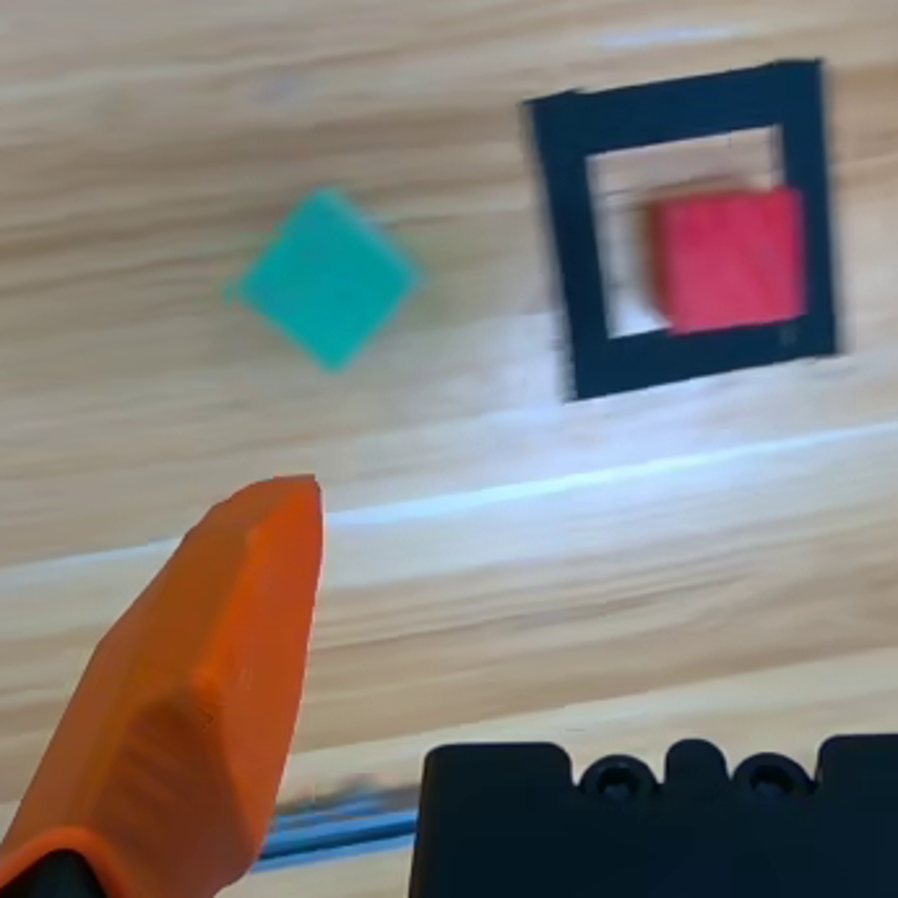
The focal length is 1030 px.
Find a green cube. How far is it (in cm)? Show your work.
Pixel: (331, 282)
Edge pixels: (285, 331), (373, 224)
Size in pixels = sqrt((373 - 285)^2 + (331 - 224)^2) = 139 px
Physical size: about 4.1 cm
Distance from the camera = focal length * physical size / size in pixels = 1030 * 4.1 / 139 = 30.4 cm
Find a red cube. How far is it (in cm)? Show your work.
Pixel: (724, 245)
Edge pixels: (657, 265), (802, 255)
Size in pixels = sqrt((802 - 657)^2 + (265 - 255)^2) = 145 px
Physical size: about 4.6 cm
Distance from the camera = focal length * physical size / size in pixels = 1030 * 4.6 / 145 = 32.7 cm
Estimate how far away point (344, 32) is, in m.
0.326
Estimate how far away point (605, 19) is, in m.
0.332
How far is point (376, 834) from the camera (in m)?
0.384
